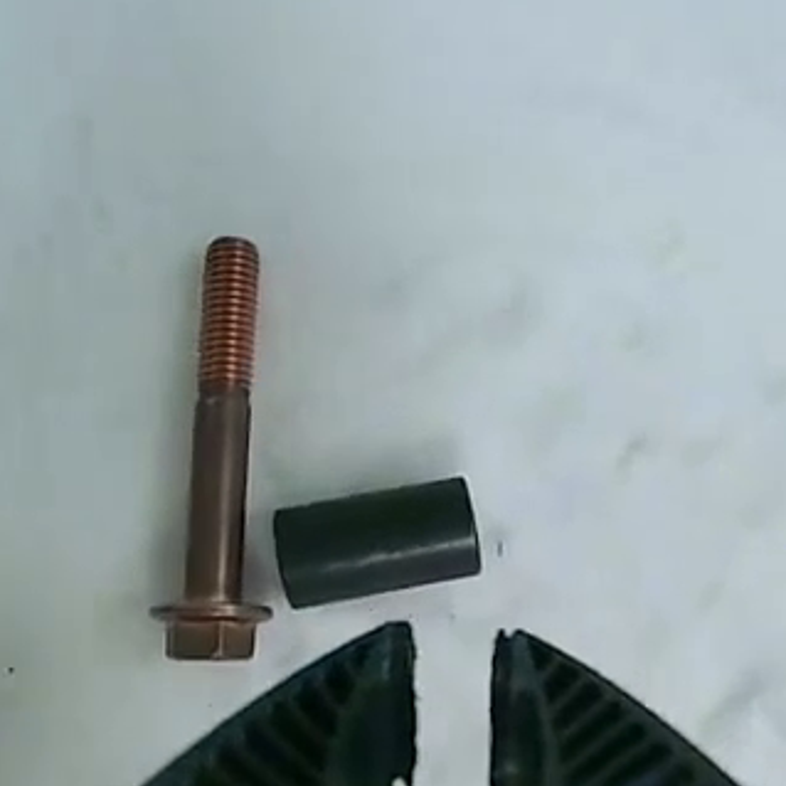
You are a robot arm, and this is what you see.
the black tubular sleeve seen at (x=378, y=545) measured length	3.5 centimetres
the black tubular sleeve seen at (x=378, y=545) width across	1.8 centimetres
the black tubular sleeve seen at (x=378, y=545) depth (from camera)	19.0 centimetres
